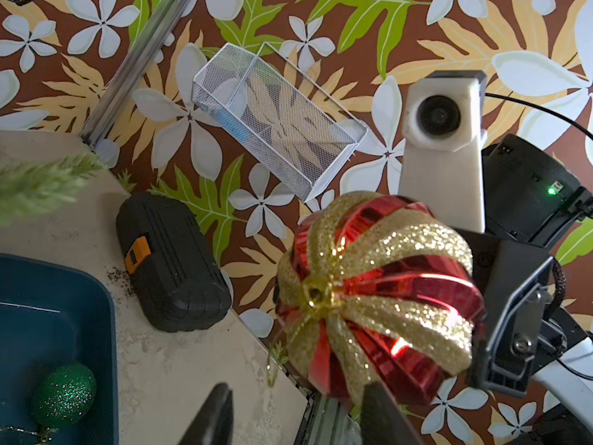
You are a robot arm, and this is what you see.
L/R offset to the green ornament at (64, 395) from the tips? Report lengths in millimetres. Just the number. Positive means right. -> -236
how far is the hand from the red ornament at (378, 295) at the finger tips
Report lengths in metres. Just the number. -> 0.036
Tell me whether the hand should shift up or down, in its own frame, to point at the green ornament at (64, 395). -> down
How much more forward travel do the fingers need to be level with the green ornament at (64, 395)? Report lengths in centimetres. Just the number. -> 17.7
